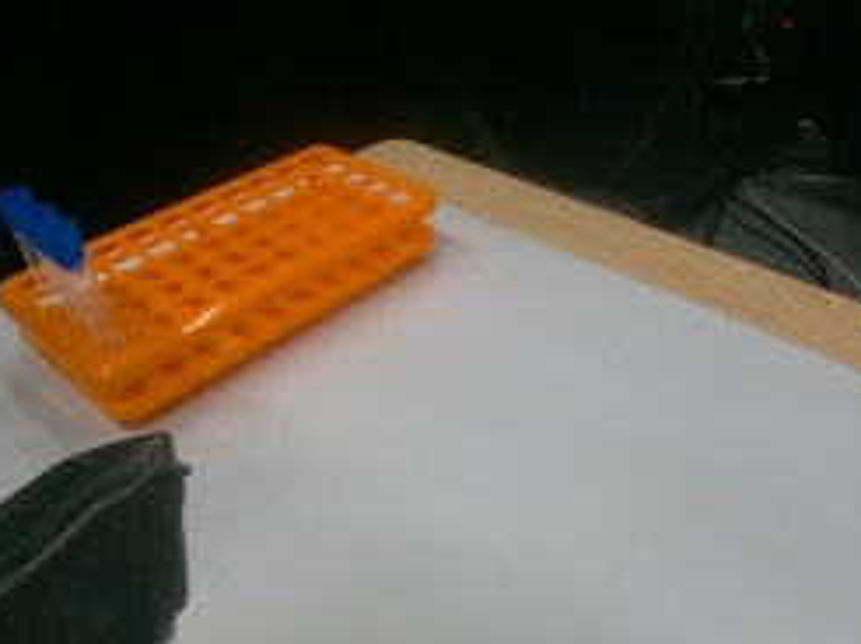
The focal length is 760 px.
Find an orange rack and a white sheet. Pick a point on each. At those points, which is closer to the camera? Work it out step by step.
Orange rack: at (243, 257), depth ~ 44.3 cm
White sheet: at (558, 614), depth ~ 31.2 cm
Depths: 31.2 < 44.3
Closer to the camera: white sheet
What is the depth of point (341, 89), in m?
1.43
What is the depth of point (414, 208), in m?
0.48
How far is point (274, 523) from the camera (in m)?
0.35
